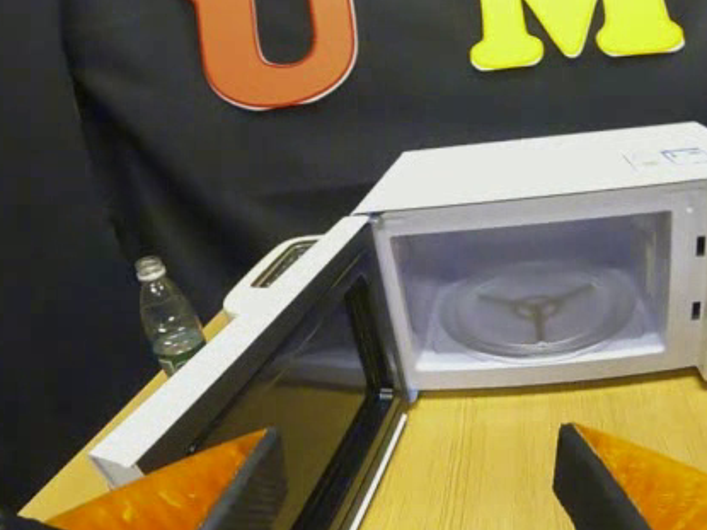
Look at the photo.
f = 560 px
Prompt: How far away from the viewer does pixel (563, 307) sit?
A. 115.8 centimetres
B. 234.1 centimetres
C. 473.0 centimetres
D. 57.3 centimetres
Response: D.

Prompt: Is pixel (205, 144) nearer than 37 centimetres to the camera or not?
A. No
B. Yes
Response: A.

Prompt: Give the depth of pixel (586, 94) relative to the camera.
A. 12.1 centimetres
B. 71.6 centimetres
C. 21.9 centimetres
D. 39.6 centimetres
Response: B.

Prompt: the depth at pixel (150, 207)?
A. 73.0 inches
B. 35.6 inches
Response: B.

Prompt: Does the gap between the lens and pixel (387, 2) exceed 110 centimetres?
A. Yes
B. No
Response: B.

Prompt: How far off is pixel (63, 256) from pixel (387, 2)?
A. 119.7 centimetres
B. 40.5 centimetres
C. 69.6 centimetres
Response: C.

